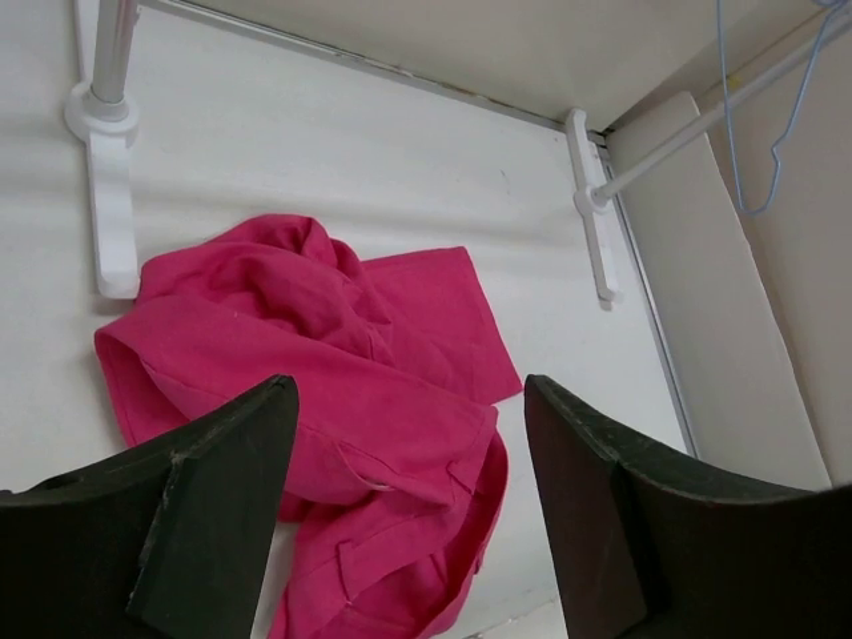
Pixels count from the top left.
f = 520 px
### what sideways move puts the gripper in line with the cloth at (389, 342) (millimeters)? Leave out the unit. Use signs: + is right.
-35

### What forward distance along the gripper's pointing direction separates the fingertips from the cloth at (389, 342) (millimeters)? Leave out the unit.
248

